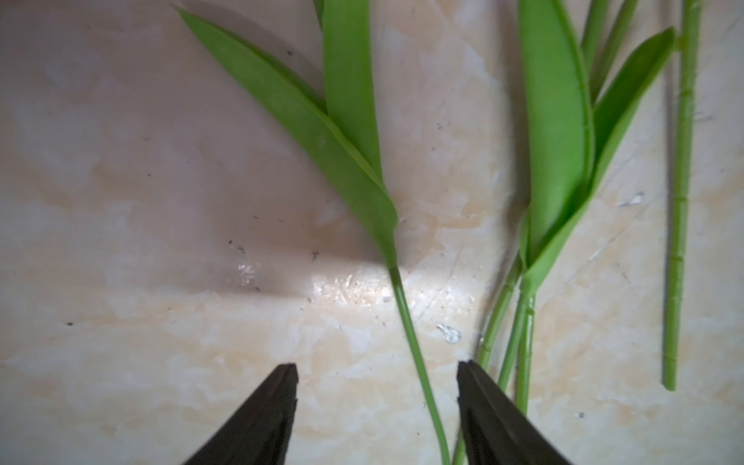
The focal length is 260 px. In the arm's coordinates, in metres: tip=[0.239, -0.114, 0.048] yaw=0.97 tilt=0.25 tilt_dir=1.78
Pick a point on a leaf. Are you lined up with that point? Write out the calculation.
Leaf: at (347, 50)
Going straight down, the gripper lands at: (362, 313)
Offset right in the picture ≈ -0.005 m
Offset up in the picture ≈ 0.105 m
Picture right, in the arm's axes = (cos(yaw), sin(yaw)) = (cos(0.97), sin(0.97)) = (0.565, 0.825)
Picture up, in the arm's axes = (-sin(yaw), cos(yaw)) = (-0.825, 0.565)
Move = offset right · picture right + offset up · picture up = -0.005 · (0.565, 0.825) + 0.105 · (-0.825, 0.565) = (-0.089, 0.055) m
New position = tip + move = (0.239, -0.114) + (-0.089, 0.055) = (0.150, -0.059) m
Length of the move = √((-0.089)² + 0.055²) = 0.105 m
Lined up (within 0.02 m)? 0.105 ≥ 0.02, so no
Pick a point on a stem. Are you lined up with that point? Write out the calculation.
Stem: at (396, 279)
Going straight down, the gripper lands at: (362, 313)
Offset right in the picture ≈ 0.016 m
Offset up in the picture ≈ 0.017 m
Picture right, in the arm's axes = (cos(yaw), sin(yaw)) = (cos(0.97), sin(0.97)) = (0.565, 0.825)
Picture up, in the arm's axes = (-sin(yaw), cos(yaw)) = (-0.825, 0.565)
Move = offset right · picture right + offset up · picture up = 0.016 · (0.565, 0.825) + 0.017 · (-0.825, 0.565) = (-0.005, 0.023) m
New position = tip + move = (0.239, -0.114) + (-0.005, 0.023) = (0.234, -0.091) m
Length of the move = √((-0.005)² + 0.023²) = 0.024 m
Lined up (within 0.02 m)? 0.024 ≥ 0.02, so no
